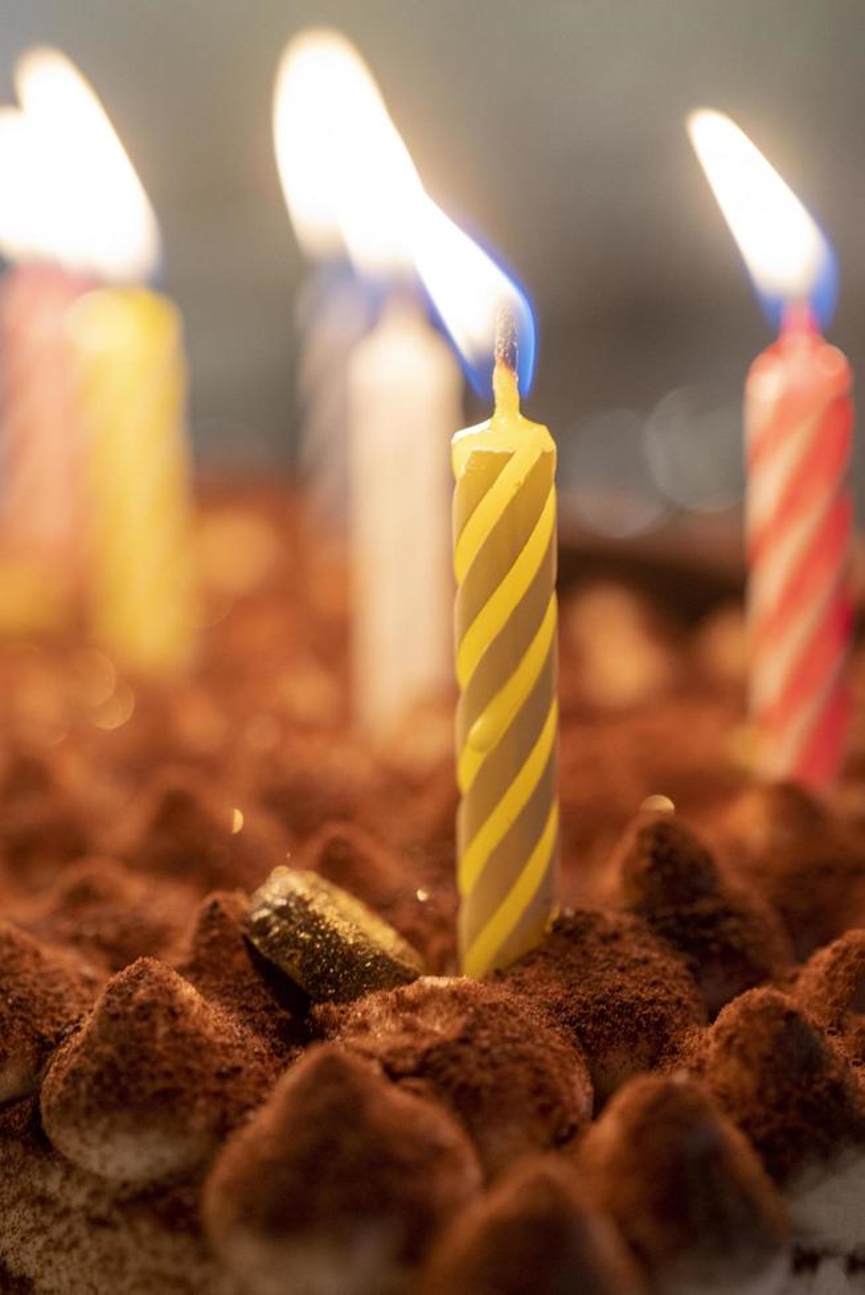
Q: Need the farther of the lit candle near (x=500, y=616) and the pink striped candle near (x=788, y=468) from the camera.
A: The pink striped candle.
Q: The pink striped candle near (x=788, y=468) width?
A: 0.2 in.
